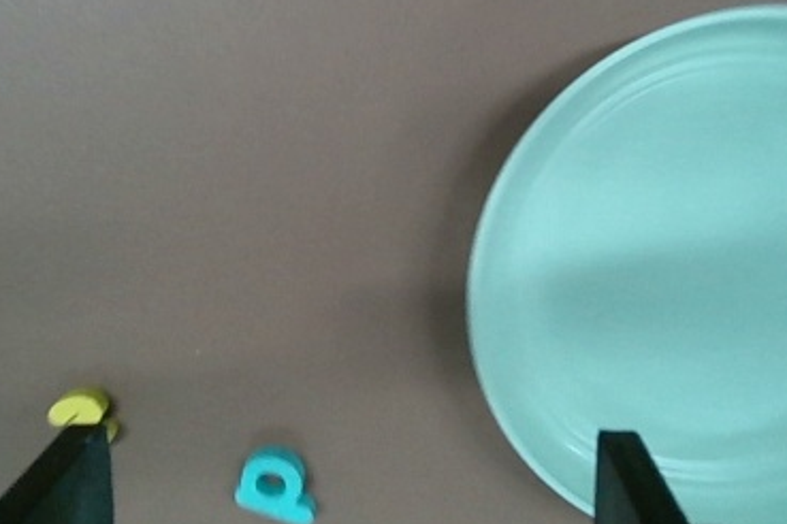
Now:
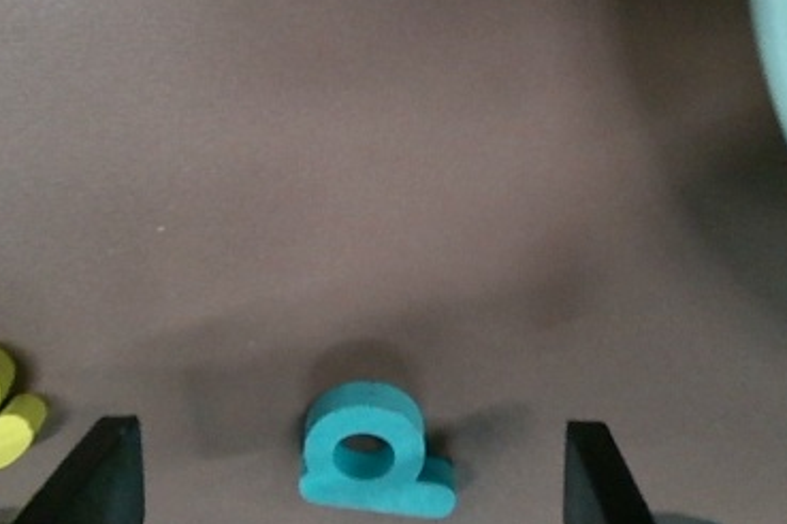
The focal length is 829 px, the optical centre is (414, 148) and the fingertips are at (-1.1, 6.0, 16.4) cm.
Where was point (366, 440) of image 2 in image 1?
[273, 477]
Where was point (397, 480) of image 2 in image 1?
[286, 501]
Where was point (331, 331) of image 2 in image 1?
[268, 417]
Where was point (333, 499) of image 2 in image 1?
[251, 506]
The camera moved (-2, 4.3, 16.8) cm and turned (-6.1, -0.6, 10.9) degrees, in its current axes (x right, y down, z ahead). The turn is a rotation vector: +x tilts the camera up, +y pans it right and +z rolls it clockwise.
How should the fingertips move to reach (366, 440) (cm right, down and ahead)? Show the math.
Same point in image 1: (273, 477)
Lens distortion: too large to triangulate
Depth ≈ 16.5 cm
Right of the camera = (x - centre x) · depth / focal length = (366 - 414) · 16.5 / 829 = -1.0 cm
Down from the camera = (y - centre y) · depth / focal length = (440 - 148) · 16.5 / 829 = 5.8 cm
From the fingertips = (right, down, depth) - fingertips = (-1.0, 5.8, 16.5) - (-1.1, 6.0, 16.4) = (0.1, -0.2, 0.1) cm
Between the fingers? yes
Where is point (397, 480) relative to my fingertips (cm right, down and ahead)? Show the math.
Same point in image 1: (286, 501)
Lens distortion: too large to triangulate
Depth ≈ 16.1 cm
Right of the camera = (x - centre x) · depth / focal length = (397 - 414) · 16.1 / 829 = -0.3 cm
Down from the camera = (y - centre y) · depth / focal length = (480 - 148) · 16.1 / 829 = 6.4 cm
From the fingertips = (right, down, depth) - fingertips = (-0.3, 6.4, 16.1) - (-1.1, 6.0, 16.4) = (0.8, 0.4, -0.3) cm
Between the fingers? yes
